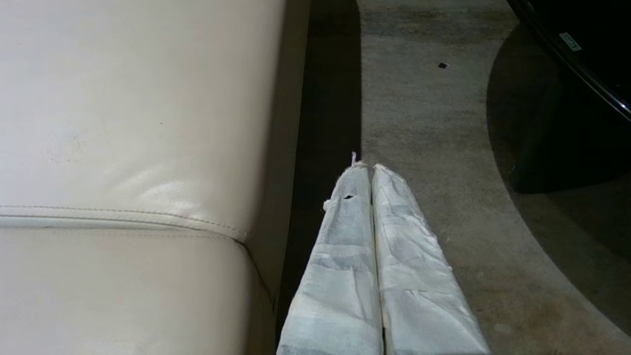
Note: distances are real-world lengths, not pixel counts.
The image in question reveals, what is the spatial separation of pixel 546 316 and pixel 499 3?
787mm

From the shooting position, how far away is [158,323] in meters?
0.274

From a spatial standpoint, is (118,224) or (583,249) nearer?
(118,224)

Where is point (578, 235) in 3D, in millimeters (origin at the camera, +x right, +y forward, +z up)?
(477, 744, -105)

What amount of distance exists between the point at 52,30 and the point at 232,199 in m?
0.259

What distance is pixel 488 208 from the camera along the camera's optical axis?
77.8 centimetres

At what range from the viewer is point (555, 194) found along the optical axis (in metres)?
0.789

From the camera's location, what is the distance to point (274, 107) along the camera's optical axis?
0.392m

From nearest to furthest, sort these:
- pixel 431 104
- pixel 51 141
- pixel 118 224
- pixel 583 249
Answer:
1. pixel 118 224
2. pixel 51 141
3. pixel 583 249
4. pixel 431 104

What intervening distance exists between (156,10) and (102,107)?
0.121 meters

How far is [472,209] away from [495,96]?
0.959 ft

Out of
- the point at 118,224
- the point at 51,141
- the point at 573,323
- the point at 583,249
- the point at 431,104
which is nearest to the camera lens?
the point at 118,224

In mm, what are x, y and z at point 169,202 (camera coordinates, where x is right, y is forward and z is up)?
(-111, 324, -20)

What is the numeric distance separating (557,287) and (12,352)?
2.438 ft

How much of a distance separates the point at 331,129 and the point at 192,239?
23.85 inches

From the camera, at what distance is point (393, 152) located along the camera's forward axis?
2.791ft

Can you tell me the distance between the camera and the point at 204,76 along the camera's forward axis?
1.260 feet

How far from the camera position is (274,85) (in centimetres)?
40.0

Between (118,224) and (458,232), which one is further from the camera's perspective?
(458,232)

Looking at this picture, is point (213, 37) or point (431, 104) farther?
point (431, 104)

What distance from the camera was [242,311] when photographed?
0.945 ft

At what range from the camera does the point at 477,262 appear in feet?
2.373

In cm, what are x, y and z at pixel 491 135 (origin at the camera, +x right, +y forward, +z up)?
(36.2, 86.7, 8.7)
